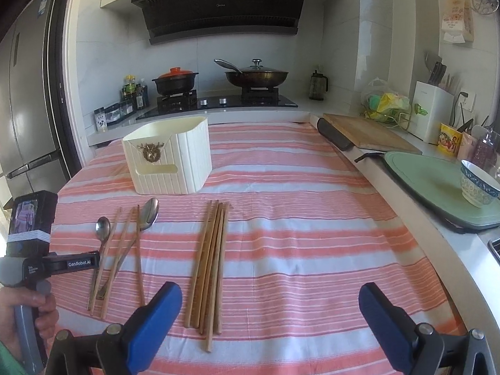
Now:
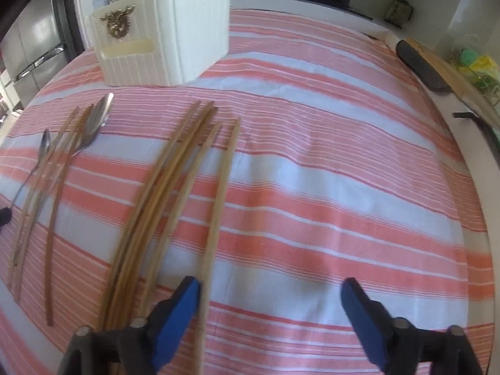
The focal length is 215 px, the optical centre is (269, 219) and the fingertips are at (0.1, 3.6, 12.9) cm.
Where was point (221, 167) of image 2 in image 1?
[235, 228]
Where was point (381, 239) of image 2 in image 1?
[319, 238]
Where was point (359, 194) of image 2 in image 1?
[301, 223]
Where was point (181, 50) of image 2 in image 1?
[193, 171]
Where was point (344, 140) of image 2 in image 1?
[289, 203]
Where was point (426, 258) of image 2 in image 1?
[350, 239]
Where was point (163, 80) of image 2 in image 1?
[183, 190]
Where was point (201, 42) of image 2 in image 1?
[201, 165]
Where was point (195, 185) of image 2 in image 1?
[226, 237]
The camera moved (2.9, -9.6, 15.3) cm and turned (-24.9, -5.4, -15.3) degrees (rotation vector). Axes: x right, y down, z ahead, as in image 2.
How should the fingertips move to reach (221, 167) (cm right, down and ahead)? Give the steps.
Same point in image 1: (235, 228)
Lens distortion: small
Without the rotation = (235, 228) rotated by (24.9, 5.4, 15.3) degrees = (266, 124)
Parallax in x = 266 − 221 = 45 px
Pixels from centre = 266 − 269 = -3 px
Depth = (focal length × move right − pixels from centre × move ahead) / parallax = (215 × 2.9 − (-3) × 15.3) / 45 = (623.5 − (-45.9)) / 45 = 669.4 / 45 = 14.9 cm
Right of the camera = (x − centre x) × depth / focal length = (221 − 269) × 14.9 / 215 = -3.3 cm
Down from the camera = (y − centre y) × depth / focal length = (167 − 219) × 14.9 / 215 = -3.6 cm
Offset = (right, down, depth) − fingertips = (-3.3, -3.6, 14.9) − (0.1, 3.6, 12.9) = (-3.4, -7.2, 2.0) cm
Between the fingers? no
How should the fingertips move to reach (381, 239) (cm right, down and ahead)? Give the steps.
Same point in image 1: (319, 238)
Lens distortion: noticeable, but triangulation still works here
Without the rotation = (319, 238) rotated by (24.9, 5.4, 15.3) degrees = (350, 159)
Parallax in y = 159 − 239 = -80 px
Pixels from centre = 159 − 219 = -60 px
Depth = (focal length × move down − pixels from centre × move ahead) / parallax = (215 × (-9.6) − (-60) × 15.3) / (-80) = (-2064 − (-918)) / (-80) = -1146 / (-80) = 14.3 cm
Right of the camera ≈ 8.3 cm
Down from the camera ≈ 1.5 cm
Offset = (right, down, depth) − fingertips = (8.3, 1.5, 14.3) − (0.1, 3.6, 12.9) = (8.2, -2.1, 1.4) cm
Between the fingers? no
